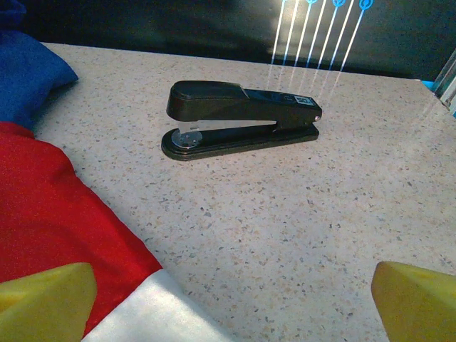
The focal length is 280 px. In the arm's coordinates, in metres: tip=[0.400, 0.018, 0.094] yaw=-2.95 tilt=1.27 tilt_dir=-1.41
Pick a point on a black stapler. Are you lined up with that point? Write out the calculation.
Black stapler: pixel (239, 117)
Spot straight below the gripper: below the image
Offset right in the image ≈ 0.011 m
Offset up in the image ≈ 0.168 m
Image right, in the arm's axes = (cos(yaw), sin(yaw)) = (cos(-2.95), sin(-2.95)) = (-0.982, -0.190)
Image up, in the arm's axes = (-sin(yaw), cos(yaw)) = (0.190, -0.982)
Move = offset right × image right + offset up × image up = 0.011 × (-0.982, -0.190) + 0.168 × (0.190, -0.982) = (0.021, -0.167) m
New position = tip + move = (0.400, 0.018) + (0.021, -0.167) = (0.421, -0.149) m
Length of the move = √(0.021² + (-0.167)²) = 0.168 m
Lined up (within 0.02 m)? 0.168 ≥ 0.02, so no
